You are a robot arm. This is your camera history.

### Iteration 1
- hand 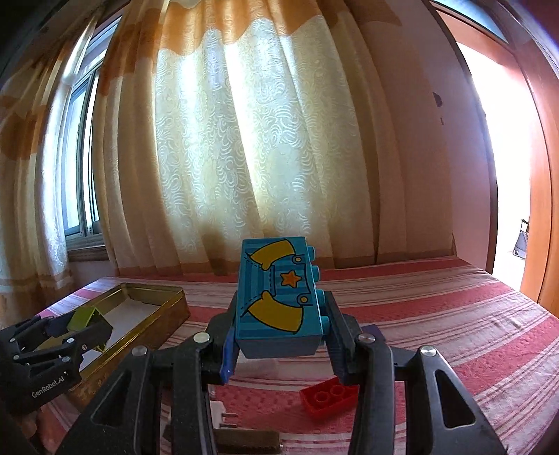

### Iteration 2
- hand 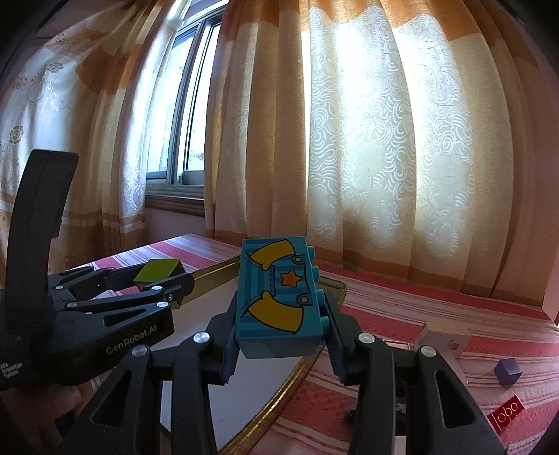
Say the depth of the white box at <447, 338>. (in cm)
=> Around 19.4 cm.
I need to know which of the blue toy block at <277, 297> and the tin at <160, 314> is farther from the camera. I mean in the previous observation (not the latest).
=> The tin.
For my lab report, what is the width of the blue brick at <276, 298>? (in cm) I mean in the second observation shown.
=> Around 4.4 cm.
